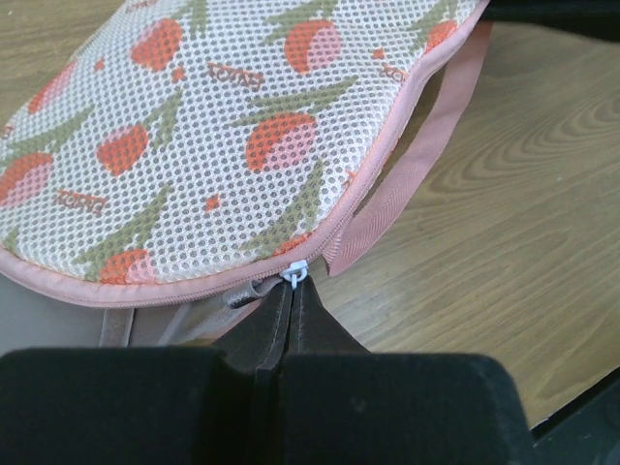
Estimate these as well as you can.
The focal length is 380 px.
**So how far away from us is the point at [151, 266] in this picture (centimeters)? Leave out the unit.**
13.1

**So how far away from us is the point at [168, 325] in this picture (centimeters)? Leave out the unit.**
19.4

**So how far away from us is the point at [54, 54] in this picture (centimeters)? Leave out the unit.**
21.0

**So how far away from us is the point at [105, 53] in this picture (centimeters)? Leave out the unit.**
17.1

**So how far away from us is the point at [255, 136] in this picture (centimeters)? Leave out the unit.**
14.4

